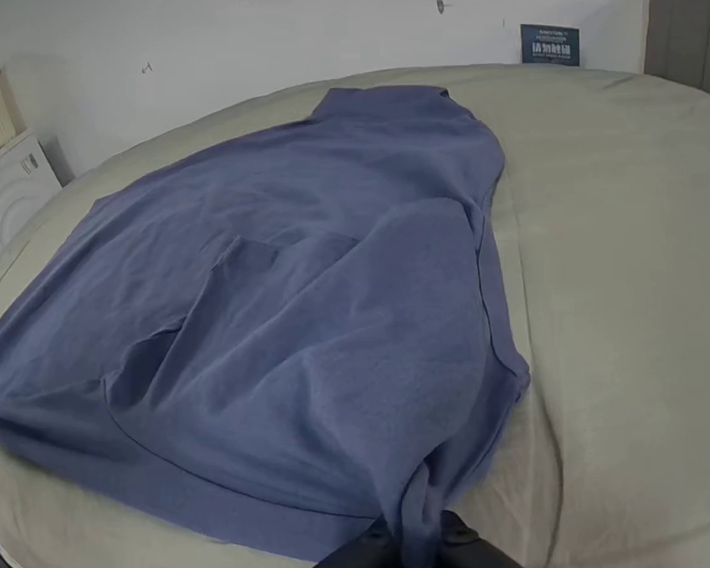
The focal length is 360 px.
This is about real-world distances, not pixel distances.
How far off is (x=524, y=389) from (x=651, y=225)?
17.5 centimetres

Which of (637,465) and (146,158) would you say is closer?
(637,465)

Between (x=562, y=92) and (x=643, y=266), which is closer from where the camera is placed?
(x=643, y=266)

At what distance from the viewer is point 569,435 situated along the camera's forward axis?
0.12 m

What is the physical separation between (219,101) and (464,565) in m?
1.34

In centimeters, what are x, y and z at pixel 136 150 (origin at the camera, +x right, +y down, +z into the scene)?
(-70.8, -45.4, 101.6)

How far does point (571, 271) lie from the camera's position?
7.49 inches

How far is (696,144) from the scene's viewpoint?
0.28 metres

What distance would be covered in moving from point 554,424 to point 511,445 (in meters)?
0.02

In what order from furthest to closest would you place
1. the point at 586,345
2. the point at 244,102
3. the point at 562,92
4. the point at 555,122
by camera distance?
the point at 244,102, the point at 562,92, the point at 555,122, the point at 586,345

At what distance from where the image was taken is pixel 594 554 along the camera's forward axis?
85mm

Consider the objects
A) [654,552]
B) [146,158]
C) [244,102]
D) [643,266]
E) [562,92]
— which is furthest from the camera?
[244,102]

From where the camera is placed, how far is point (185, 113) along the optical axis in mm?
1139

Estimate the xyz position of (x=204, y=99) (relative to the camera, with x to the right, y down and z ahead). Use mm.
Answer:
(-523, -640, 1099)

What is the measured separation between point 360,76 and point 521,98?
1.632 ft

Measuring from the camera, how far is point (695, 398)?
0.11 metres

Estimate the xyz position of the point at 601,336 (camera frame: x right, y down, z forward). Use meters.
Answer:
(0.124, 0.022, 0.153)

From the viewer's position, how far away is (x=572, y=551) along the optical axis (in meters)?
0.09

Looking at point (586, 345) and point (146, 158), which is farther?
point (146, 158)

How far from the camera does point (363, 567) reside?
0.215 feet

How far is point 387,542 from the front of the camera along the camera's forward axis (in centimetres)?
7.7

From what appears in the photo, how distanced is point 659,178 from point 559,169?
0.10m

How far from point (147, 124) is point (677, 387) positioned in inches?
61.22
